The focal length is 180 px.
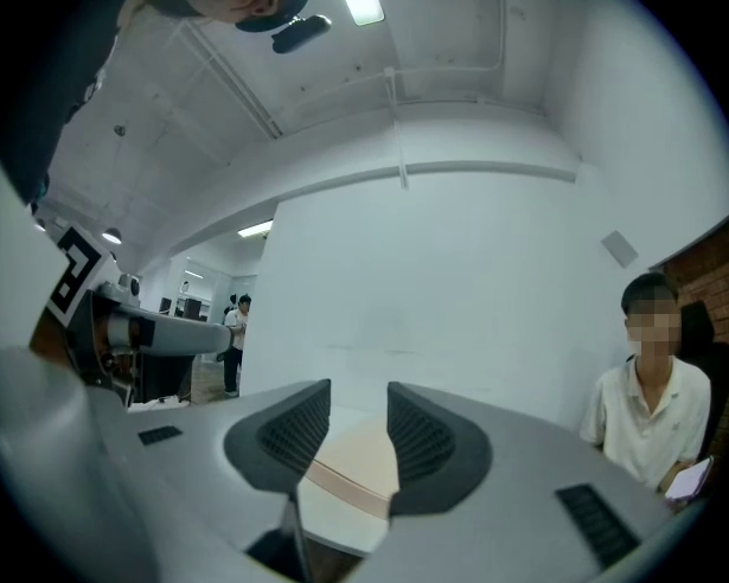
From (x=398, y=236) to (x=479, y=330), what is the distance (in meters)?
0.601

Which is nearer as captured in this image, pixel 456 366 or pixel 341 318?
pixel 456 366

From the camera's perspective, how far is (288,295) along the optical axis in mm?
1011

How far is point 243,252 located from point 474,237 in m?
4.656

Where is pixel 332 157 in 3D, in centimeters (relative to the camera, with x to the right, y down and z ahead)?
(-26.0, -111.1, 125.5)

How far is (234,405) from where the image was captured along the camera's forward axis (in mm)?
57

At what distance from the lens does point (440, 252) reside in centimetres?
83.0

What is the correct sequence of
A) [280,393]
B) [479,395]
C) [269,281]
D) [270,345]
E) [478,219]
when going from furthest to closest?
[269,281] → [270,345] → [478,219] → [479,395] → [280,393]

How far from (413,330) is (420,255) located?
36.7 centimetres

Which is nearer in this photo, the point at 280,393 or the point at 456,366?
the point at 280,393

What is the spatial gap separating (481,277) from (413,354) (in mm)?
473

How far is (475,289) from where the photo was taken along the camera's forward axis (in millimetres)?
733

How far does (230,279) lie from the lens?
3795mm

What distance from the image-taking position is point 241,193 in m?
1.563

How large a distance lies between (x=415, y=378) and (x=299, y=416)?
74.1 cm

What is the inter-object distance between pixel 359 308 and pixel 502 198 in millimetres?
1025

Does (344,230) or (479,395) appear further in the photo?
(344,230)

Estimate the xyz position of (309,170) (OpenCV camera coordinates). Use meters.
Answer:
(-0.449, -1.010, 1.278)

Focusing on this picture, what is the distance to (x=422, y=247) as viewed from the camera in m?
0.864

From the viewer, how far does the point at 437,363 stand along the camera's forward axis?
2.274 ft

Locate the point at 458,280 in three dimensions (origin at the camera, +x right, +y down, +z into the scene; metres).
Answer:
(0.432, -0.052, 0.769)

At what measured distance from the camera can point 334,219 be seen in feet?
3.534

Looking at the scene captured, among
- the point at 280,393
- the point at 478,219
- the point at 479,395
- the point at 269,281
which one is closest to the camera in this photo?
the point at 280,393
